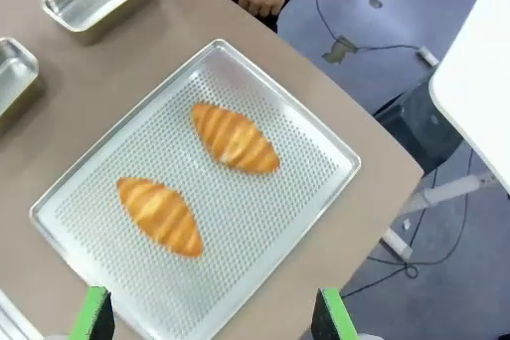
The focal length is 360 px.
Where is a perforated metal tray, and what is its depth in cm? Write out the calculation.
Pixel: (177, 299)
Edge pixels: (119, 122), (274, 269)
Span in pixels = sqrt((274 - 119)^2 + (269 - 122)^2) = 214 px
Actual span: about 30.9 cm
Depth = focal length * actual span / span in pixels = 360 * 30.9 / 214 = 52.0 cm
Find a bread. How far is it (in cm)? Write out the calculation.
Pixel: (157, 207)
Edge pixels: (126, 178), (201, 252)
Span in pixels = sqrt((201 - 126)^2 + (252 - 178)^2) = 105 px
Actual span: about 13.9 cm
Depth = focal length * actual span / span in pixels = 360 * 13.9 / 105 = 47.7 cm
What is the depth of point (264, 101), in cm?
54.3
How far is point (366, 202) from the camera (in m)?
0.523
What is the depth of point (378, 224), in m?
0.518
